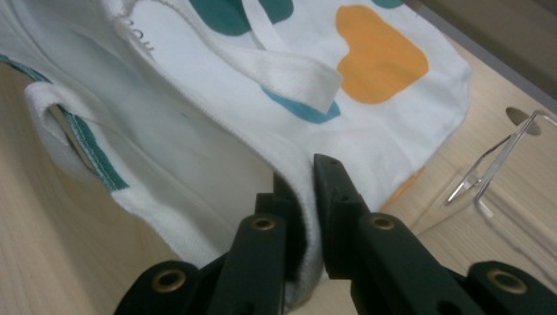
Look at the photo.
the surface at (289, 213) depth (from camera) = 0.082m
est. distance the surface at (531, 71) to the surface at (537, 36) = 0.141m
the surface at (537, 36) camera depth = 1.145m
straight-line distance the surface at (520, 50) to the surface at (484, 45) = 0.140m
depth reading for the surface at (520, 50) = 1.204m
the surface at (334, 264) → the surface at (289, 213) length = 0.018m
